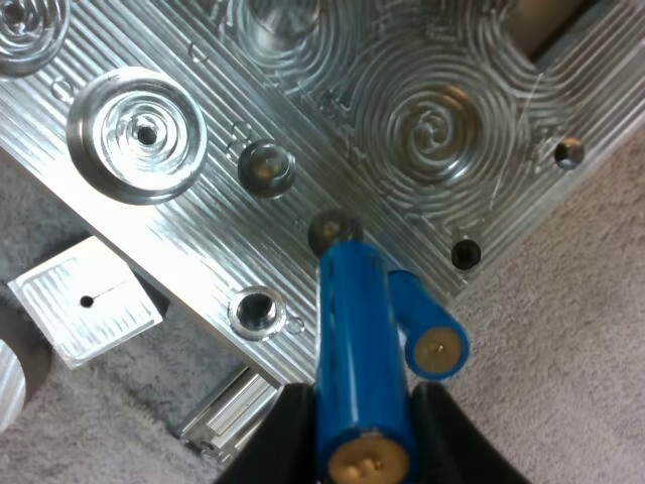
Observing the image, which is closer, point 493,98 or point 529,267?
point 493,98

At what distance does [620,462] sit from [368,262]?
0.767 feet

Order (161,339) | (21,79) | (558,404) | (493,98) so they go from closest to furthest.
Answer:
(21,79) < (493,98) < (161,339) < (558,404)

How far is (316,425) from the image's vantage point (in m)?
0.096

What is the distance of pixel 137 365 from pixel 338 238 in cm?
11.3

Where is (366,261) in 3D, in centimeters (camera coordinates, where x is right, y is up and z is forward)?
(0.8, -0.2, 13.6)

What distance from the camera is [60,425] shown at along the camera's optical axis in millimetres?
257

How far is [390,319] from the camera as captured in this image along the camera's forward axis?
0.389ft

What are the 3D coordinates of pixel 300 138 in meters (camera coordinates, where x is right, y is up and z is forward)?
(-0.009, 0.035, 0.190)

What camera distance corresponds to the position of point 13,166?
0.180m

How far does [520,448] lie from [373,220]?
6.16 inches

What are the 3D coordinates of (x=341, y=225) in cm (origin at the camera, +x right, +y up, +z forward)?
(0.4, 0.9, 19.9)

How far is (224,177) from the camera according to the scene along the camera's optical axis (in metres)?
0.189

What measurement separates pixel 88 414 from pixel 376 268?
17.7cm

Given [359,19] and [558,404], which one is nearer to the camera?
[359,19]

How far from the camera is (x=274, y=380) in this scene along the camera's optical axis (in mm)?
207

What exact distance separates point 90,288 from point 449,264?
127 mm

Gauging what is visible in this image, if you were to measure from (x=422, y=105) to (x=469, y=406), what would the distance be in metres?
0.151

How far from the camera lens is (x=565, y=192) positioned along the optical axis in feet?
0.679

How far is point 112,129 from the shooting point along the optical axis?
0.180 metres

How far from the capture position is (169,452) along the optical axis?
0.874ft

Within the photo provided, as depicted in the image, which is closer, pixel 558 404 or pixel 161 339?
pixel 161 339

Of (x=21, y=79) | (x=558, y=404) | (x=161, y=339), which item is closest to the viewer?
(x=21, y=79)
